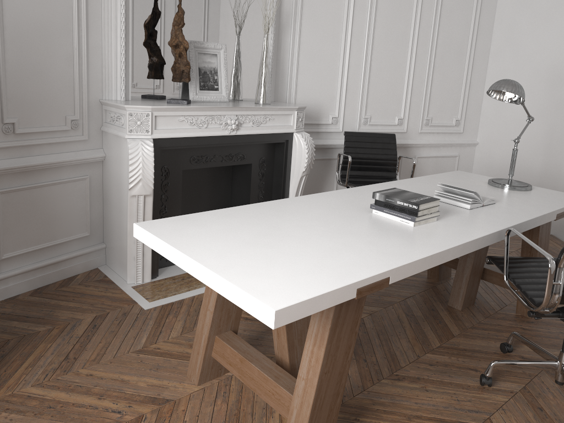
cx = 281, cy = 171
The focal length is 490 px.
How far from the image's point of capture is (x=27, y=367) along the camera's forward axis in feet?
7.31

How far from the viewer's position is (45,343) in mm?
2420

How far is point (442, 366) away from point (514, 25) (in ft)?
12.4

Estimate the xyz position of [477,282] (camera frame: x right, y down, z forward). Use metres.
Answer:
(1.27, 0.71, 3.15)

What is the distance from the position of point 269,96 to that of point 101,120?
4.12 ft

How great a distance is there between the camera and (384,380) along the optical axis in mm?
2311

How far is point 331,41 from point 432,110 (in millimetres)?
1390

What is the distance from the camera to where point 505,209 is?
8.69 ft

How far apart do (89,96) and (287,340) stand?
2.04 meters

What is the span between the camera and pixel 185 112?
3.14m

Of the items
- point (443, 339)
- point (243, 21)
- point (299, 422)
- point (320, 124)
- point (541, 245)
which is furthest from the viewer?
point (320, 124)

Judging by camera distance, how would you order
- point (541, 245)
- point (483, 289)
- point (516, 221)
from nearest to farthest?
point (516, 221) → point (541, 245) → point (483, 289)

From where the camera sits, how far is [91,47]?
3064 millimetres

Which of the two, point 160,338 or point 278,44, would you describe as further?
point 278,44

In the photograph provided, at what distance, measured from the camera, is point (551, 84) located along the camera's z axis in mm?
4698

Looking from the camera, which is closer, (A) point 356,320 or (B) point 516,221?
(A) point 356,320

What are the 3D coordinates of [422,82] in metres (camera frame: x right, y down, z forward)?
(1.39, -0.88, 4.82)

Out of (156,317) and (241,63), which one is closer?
(156,317)

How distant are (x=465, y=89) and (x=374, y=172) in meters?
1.58

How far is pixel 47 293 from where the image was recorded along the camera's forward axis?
2.93 m

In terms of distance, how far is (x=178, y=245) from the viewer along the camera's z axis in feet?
5.87

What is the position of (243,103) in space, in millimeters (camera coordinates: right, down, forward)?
(-293, -514, 3672)

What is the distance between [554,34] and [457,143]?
1351 mm
